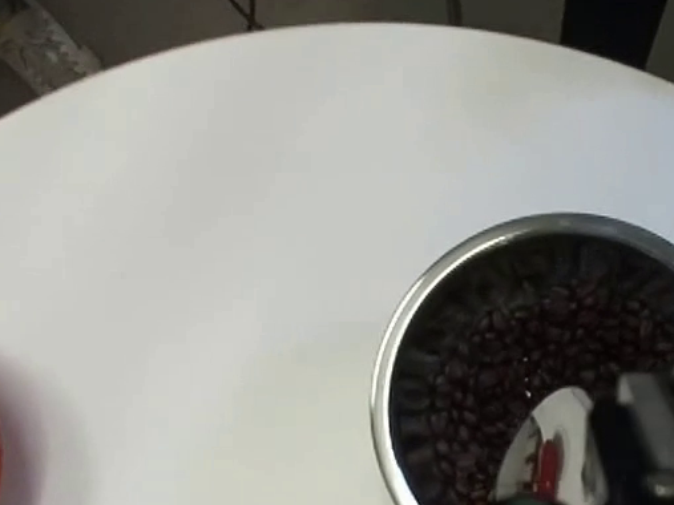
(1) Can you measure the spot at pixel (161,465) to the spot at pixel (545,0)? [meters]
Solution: My estimate is 1.020 m.
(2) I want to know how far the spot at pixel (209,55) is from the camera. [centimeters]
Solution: The depth is 64.4 cm.
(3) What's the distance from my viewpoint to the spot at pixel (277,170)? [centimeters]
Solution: 62.0 cm, roughly.
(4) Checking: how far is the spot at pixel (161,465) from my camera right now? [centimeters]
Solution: Approximately 59.1 cm.
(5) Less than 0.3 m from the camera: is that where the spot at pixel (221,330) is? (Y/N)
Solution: N
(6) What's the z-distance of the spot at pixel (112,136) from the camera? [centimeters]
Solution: Estimated at 64.4 cm.
